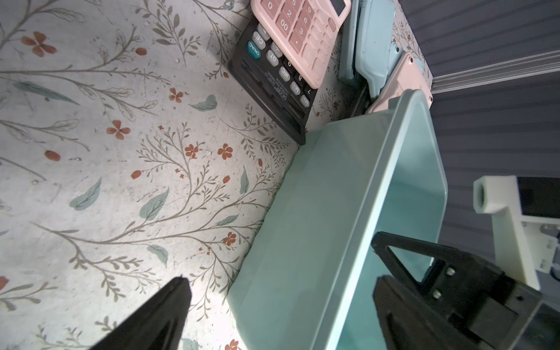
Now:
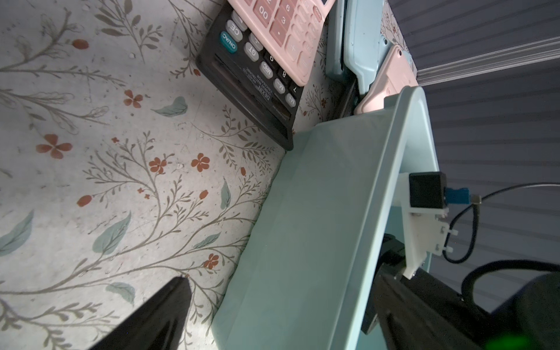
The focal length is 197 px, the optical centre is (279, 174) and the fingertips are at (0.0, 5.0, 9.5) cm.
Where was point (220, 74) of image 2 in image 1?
[246, 76]
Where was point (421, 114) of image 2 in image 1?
[423, 114]
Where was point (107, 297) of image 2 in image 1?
[147, 255]
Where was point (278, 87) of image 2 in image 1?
[294, 89]
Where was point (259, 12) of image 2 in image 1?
[280, 25]
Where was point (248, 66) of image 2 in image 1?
[269, 70]
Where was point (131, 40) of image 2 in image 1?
[177, 48]
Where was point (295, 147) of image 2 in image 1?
[307, 143]
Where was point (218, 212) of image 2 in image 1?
[238, 196]
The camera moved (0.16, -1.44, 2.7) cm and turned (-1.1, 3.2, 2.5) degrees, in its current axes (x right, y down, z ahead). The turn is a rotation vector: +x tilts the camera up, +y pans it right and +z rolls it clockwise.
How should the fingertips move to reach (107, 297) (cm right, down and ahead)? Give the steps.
Match in image 1: (147, 255)
Lens distortion: small
Corrected for the turn = (147, 255) rotated by (1.1, -3.2, -2.5) degrees = (135, 260)
Disparity in y = 260 - 297 = -37 px
Pixels from centre = 260 - 174 = 86 px
Depth = (focal length * move down - pixels from centre * move ahead) / disparity = (197 * (-1.44) - 86 * 2.7) / (-37) = (-283.68 - 232.2) / (-37) = -515.88 / (-37) = 13.9 cm
Right of the camera: about -12.2 cm
Down from the camera: about 8.1 cm
From the fingertips = (right, down, depth) - fingertips = (-12.2, 8.1, 13.9) - (0.0, 5.0, 9.5) = (-12.2, 3.1, 4.4) cm
Between the fingers? no
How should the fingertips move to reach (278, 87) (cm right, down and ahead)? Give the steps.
Match in image 1: (294, 89)
Lens distortion: small
Corrected for the turn = (294, 89) rotated by (1.1, -3.2, -2.5) degrees = (279, 84)
Disparity in y = 84 - 87 = -3 px, too small to triangulate
Depth: about 21.5 cm
Right of the camera: about -0.1 cm
Down from the camera: about -8.9 cm
From the fingertips = (right, down, depth) - fingertips = (-0.1, -8.9, 21.5) - (0.0, 5.0, 9.5) = (-0.1, -13.9, 12.0) cm
Between the fingers? no
